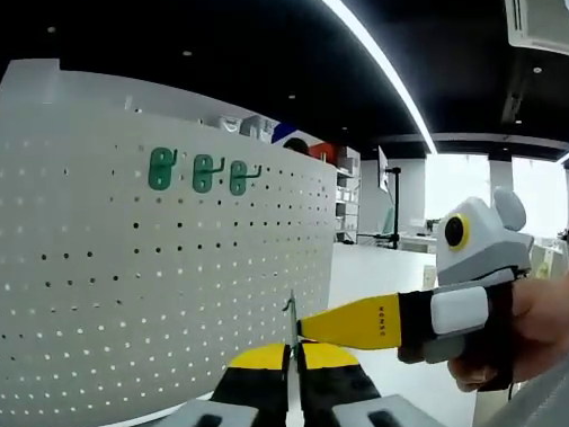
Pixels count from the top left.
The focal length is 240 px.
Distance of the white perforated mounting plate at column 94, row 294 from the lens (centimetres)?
Roughly 16.7 cm from the viewpoint.
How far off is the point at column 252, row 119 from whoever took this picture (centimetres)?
Estimated at 291.0 cm.
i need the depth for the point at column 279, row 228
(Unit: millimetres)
Roughly 360 mm from the viewpoint.
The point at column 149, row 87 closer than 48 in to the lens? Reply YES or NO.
NO
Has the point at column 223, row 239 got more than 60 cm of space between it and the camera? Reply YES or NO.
NO
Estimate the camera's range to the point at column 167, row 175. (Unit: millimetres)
It's roughly 229 mm from the lens.
